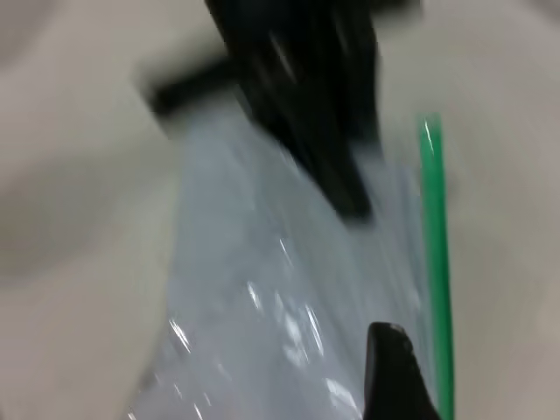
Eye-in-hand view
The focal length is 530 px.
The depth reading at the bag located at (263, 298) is 419 mm.
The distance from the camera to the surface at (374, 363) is 104 mm.
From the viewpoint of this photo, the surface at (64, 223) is 492 mm away.
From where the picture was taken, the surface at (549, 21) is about 475 mm away.
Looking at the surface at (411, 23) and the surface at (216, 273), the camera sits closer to the surface at (216, 273).
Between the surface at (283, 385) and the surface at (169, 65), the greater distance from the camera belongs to the surface at (169, 65).
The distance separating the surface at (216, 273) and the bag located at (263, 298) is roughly 46 mm.
